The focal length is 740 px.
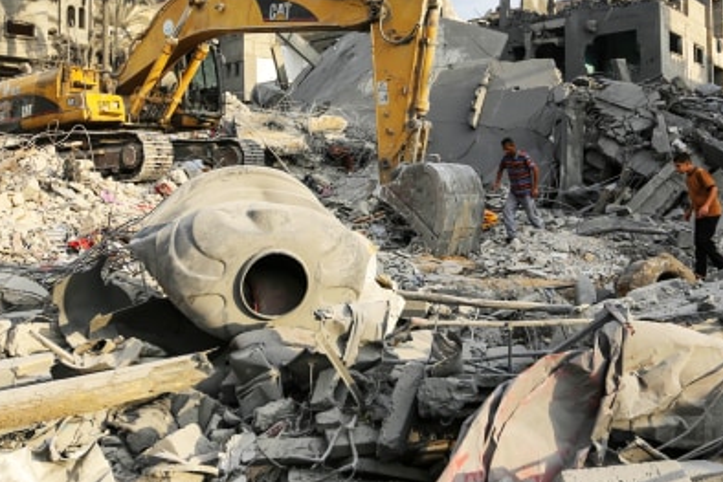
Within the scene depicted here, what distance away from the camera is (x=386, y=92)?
365 inches

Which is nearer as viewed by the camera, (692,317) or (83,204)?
(692,317)

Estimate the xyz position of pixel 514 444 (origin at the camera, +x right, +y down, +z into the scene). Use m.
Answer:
(0.58, 0.76, 2.85)

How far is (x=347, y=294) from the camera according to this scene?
16.1 feet

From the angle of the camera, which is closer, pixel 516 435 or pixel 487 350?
pixel 516 435

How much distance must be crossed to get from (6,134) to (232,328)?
9.22 m

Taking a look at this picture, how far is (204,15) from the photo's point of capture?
1096cm

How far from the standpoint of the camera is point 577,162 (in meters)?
13.0

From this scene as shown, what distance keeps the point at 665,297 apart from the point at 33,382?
11.9 ft

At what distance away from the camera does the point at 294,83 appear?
26.0 metres

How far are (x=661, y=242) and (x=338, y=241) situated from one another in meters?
6.55

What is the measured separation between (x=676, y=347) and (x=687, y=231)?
7.98 meters

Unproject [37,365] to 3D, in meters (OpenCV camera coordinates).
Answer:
(-1.95, 0.74, 4.71)

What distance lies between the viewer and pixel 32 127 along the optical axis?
12726mm

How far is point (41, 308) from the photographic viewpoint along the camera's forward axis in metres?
6.36

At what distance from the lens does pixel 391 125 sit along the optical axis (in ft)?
30.6

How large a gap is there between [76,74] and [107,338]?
25.9ft

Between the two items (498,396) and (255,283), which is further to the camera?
(255,283)

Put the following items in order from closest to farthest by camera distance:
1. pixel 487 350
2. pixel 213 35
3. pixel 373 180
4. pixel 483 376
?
pixel 483 376, pixel 487 350, pixel 213 35, pixel 373 180

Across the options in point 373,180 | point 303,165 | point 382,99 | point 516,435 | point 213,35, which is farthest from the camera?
point 303,165

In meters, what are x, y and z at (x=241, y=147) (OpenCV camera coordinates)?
(-2.20, -1.75, 13.71)

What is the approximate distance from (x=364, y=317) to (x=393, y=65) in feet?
18.4

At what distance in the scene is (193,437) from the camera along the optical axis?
145 inches
